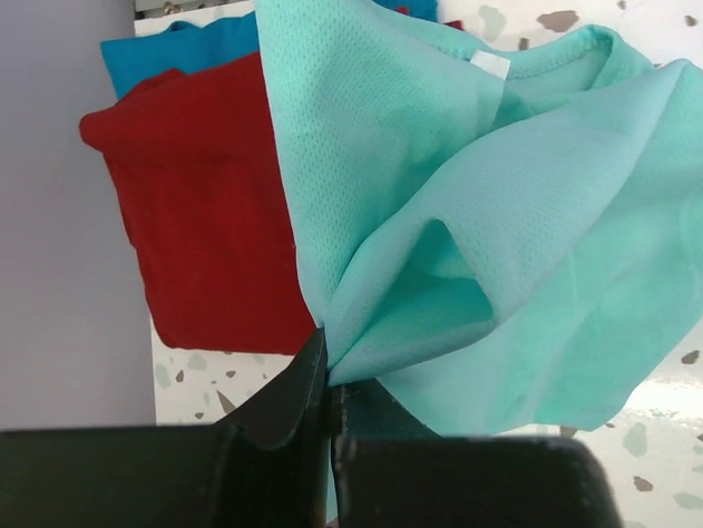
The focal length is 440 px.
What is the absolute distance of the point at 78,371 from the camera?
36.4 centimetres

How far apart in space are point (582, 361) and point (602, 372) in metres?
0.014

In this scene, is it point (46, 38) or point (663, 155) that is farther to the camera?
point (46, 38)

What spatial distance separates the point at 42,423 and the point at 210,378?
12.8cm

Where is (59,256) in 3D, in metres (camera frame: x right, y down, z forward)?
(-0.229, -0.006, 0.341)

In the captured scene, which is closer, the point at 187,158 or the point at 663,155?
the point at 663,155

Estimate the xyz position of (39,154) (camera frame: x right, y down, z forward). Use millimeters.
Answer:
(-229, -81, 320)

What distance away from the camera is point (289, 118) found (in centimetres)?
13.1

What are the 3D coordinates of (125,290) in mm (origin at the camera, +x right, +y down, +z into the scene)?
(-207, 24, 398)

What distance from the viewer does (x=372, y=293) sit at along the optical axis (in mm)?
113

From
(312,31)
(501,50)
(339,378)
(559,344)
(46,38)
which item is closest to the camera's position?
(339,378)

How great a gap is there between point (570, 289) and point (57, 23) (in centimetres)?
39.2

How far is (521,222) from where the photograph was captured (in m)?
0.107

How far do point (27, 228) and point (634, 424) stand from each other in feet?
1.411

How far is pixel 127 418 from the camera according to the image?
41.5 centimetres

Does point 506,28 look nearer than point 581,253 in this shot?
No

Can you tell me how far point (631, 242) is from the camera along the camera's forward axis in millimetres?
206

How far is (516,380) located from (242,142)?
0.693ft

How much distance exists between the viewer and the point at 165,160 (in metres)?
0.303

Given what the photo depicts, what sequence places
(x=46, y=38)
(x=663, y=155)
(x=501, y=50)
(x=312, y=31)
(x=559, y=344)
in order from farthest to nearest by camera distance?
(x=46, y=38), (x=501, y=50), (x=559, y=344), (x=663, y=155), (x=312, y=31)

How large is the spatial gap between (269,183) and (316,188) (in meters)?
0.156

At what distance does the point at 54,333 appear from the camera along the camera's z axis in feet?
1.123

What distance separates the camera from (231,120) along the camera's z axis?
0.887 ft
